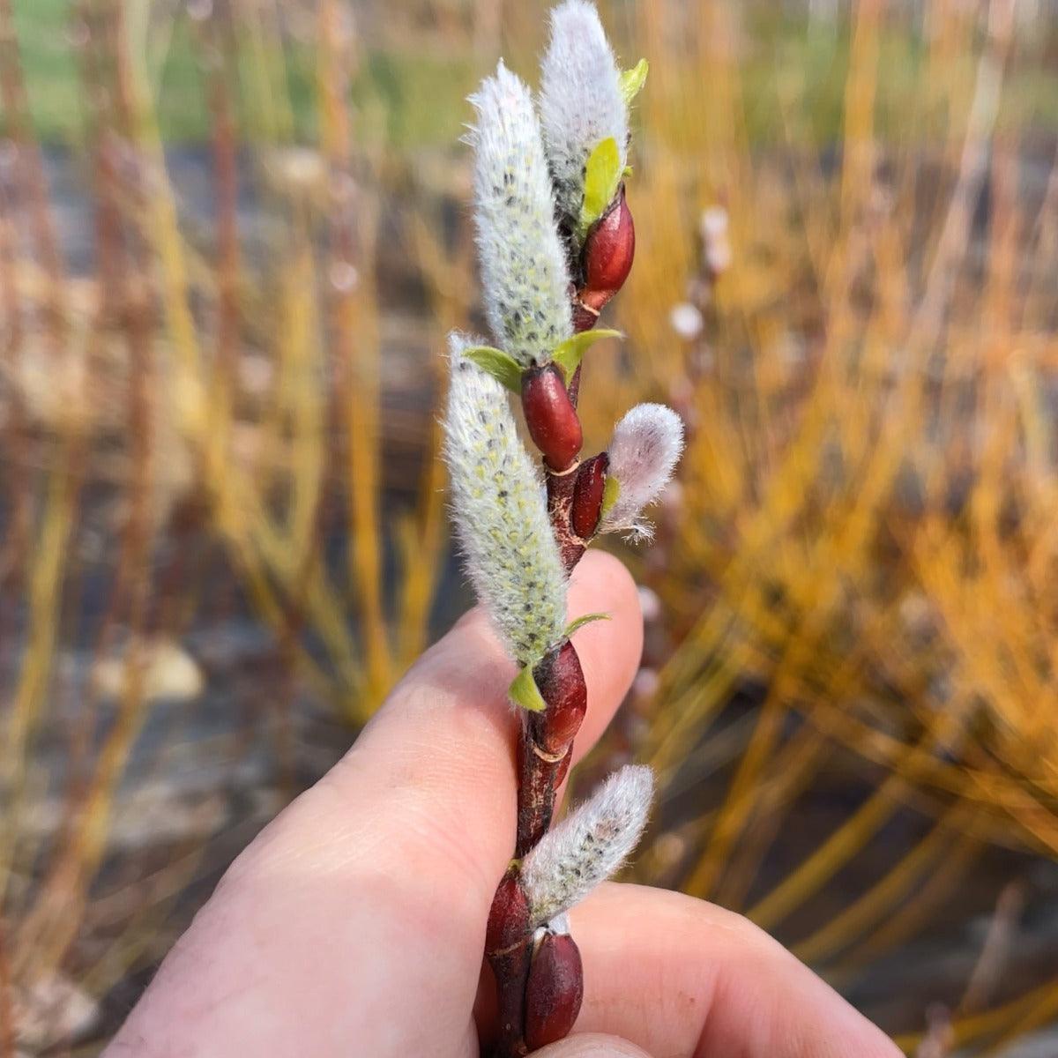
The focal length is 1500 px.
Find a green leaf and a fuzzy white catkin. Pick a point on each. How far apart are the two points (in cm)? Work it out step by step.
Green leaf: at (599, 183), depth ≈ 18.0 cm
Fuzzy white catkin: at (502, 513), depth ≈ 18.0 cm
Offset in the image plane ≈ 4.1 cm
Depth offset = 18.0 − 18.0 = 0.0 cm
Straight-line distance = √(offset in the image plane² + depth offset²) = √(4.1² + 0.0²) = 4.1 cm
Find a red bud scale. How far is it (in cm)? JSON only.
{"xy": [607, 255], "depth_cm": 18.3}
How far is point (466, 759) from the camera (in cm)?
22.8
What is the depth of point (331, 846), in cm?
21.4
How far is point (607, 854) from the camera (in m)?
0.20
